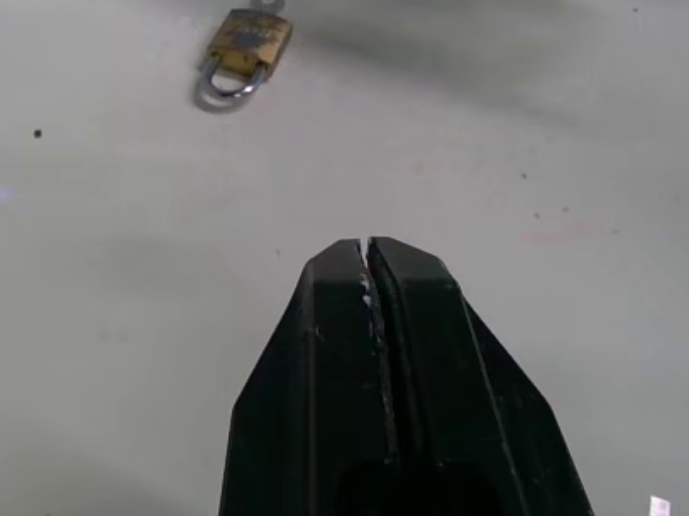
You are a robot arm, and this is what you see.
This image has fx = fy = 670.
Is it the point at 327,136 or the point at 430,335 that's closer to the camera? Tell me briefly.
Looks like the point at 430,335.

How far are the point at 430,335 and the point at 188,185 from each other? A rough figure will do. Tell me briefly.
132 millimetres

What is the distance between the camera and the point at 244,422? A rough figure will do. Tell me briefly.
Roughly 68 millimetres.

Need depth of the point at 188,185 from the camera. A rough figure will do. Tell me briefly.
188 millimetres from the camera.

How much distance separates the camera from the point at 307,322? A rough figure will do. Tell me briefly.
Close to 74 millimetres.

Where along the depth axis is the point at 275,146, counting from the camera? A rough figure will do. Tell me briefly.
199 millimetres from the camera.

